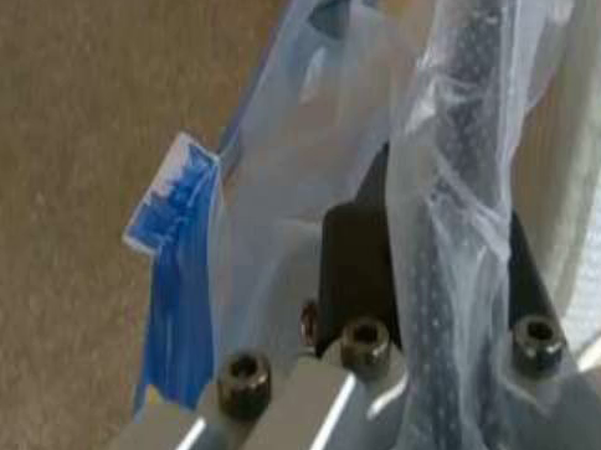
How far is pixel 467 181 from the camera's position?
4.15 inches

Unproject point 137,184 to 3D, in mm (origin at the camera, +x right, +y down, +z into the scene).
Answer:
(-146, -29, 563)

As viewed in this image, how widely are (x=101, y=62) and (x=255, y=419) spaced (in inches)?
21.90

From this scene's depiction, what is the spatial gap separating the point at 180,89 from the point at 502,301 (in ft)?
1.74

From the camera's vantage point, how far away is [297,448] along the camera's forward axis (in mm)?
80

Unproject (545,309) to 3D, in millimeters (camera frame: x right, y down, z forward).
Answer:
(44, 11, 104)

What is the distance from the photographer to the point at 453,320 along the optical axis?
98mm

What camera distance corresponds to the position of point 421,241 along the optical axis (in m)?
0.10

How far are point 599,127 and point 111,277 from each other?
46.4cm

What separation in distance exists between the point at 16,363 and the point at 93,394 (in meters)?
0.07

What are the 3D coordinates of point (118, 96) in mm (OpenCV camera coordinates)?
(-172, -93, 593)

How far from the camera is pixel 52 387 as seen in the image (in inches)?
19.79

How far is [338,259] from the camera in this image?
0.11 meters

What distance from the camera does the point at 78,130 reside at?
0.58m

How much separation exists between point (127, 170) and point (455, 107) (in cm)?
49.7

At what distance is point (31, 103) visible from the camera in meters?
0.58

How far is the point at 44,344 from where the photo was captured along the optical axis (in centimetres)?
51.3
